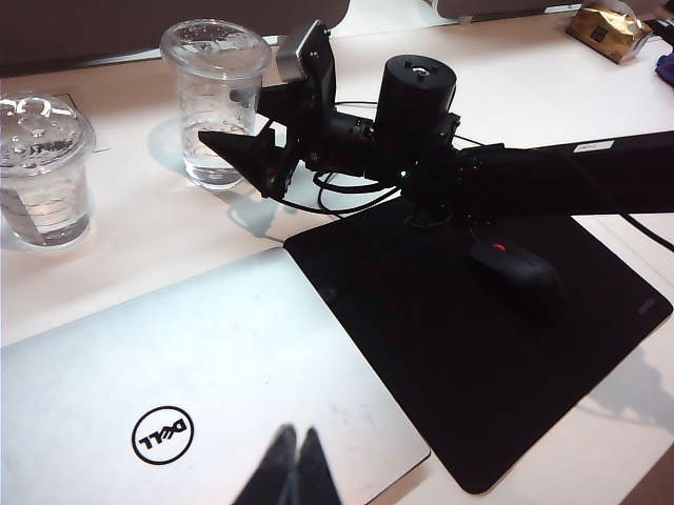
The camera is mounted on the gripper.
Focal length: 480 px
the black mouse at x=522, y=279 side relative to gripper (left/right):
right
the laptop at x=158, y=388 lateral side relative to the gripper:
left
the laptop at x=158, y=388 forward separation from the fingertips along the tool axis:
19.5 centimetres
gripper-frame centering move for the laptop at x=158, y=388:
left: 13.1 centimetres, down: 17.9 centimetres
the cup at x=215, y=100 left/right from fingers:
left: 11.1 centimetres
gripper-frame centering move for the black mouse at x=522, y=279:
right: 18.7 centimetres, down: 18.1 centimetres
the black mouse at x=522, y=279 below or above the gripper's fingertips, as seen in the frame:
above
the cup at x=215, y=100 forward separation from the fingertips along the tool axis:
37.4 centimetres
